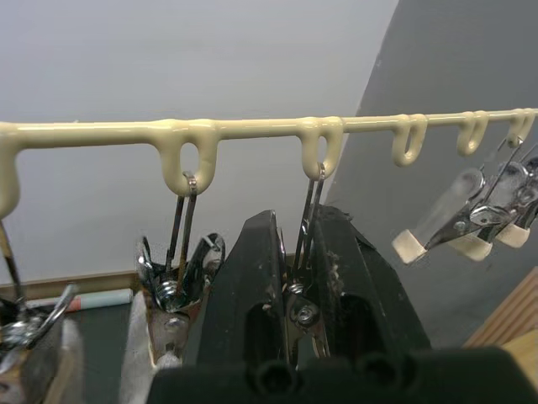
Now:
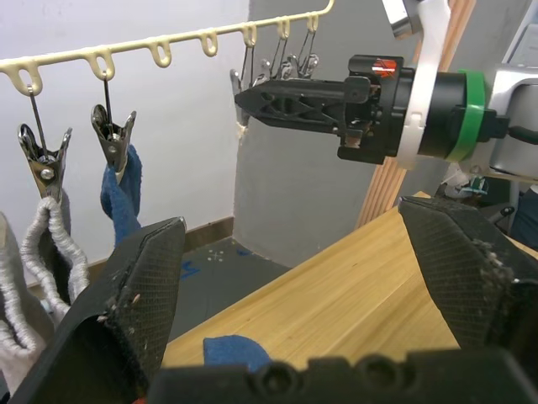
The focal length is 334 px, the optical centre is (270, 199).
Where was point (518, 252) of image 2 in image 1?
on the gripper
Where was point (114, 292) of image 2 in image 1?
on the gripper
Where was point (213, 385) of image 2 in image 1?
on the gripper
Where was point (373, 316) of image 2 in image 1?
out of view
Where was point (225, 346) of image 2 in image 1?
out of view
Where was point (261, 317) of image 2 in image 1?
out of view
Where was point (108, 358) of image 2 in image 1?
on the gripper
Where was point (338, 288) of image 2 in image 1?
out of view
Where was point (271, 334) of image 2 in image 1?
out of view
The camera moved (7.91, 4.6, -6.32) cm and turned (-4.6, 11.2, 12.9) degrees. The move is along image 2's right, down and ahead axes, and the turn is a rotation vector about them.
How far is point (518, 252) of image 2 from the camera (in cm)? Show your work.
Same point in image 1: it moves with the camera, so can't triangulate
Depth ≈ 6.6 cm
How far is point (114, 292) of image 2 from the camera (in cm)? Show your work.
Same point in image 1: it moves with the camera, so can't triangulate
Depth ≈ 6.4 cm
